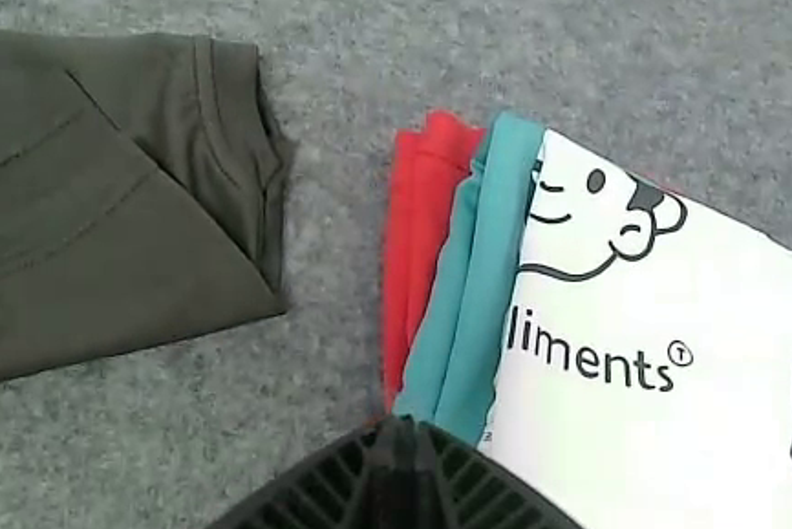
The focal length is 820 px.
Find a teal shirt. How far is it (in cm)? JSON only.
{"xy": [447, 385], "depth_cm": 31.9}
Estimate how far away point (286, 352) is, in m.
0.330
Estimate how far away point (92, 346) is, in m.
0.303
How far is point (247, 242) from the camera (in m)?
0.330
